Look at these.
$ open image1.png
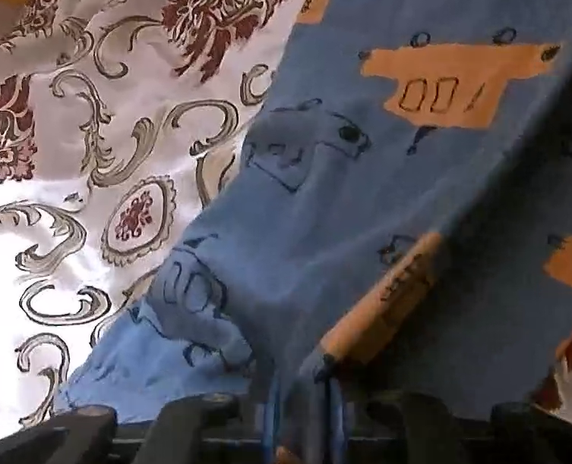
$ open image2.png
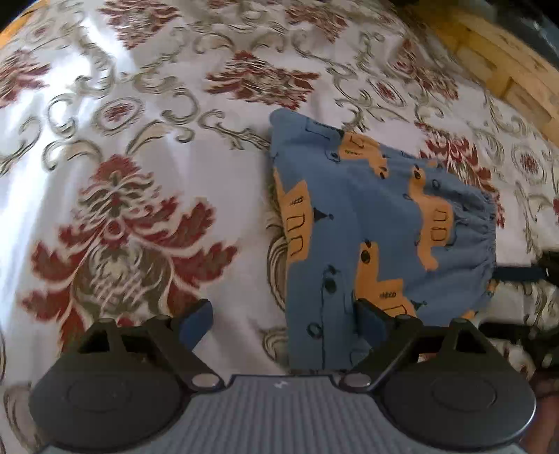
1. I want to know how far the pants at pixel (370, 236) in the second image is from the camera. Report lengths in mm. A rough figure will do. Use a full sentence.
Judging by eye, the pants at pixel (370, 236) in the second image is 173 millimetres from the camera.
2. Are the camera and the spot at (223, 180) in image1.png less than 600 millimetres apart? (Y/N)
Y
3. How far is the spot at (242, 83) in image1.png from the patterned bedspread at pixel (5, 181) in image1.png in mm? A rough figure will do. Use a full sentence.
Measured in 3D, the distance from the spot at (242, 83) in image1.png to the patterned bedspread at pixel (5, 181) in image1.png is 255 millimetres.
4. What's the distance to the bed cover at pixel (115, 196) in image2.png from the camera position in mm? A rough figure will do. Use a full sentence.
The bed cover at pixel (115, 196) in image2.png has a depth from the camera of 180 millimetres.
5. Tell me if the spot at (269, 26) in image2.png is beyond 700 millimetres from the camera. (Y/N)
N
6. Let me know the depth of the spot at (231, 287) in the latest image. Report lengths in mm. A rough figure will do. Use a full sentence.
From where the picture was taken, the spot at (231, 287) in the latest image is about 157 millimetres away.
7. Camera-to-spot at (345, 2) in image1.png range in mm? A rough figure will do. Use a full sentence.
Measured from the camera, the spot at (345, 2) in image1.png is 258 millimetres away.
